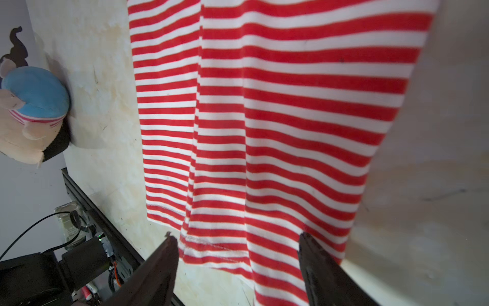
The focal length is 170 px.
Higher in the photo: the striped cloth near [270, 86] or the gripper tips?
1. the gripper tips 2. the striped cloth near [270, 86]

2.

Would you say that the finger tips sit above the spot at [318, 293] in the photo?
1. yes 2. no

1.

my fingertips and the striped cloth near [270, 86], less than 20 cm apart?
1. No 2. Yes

2.

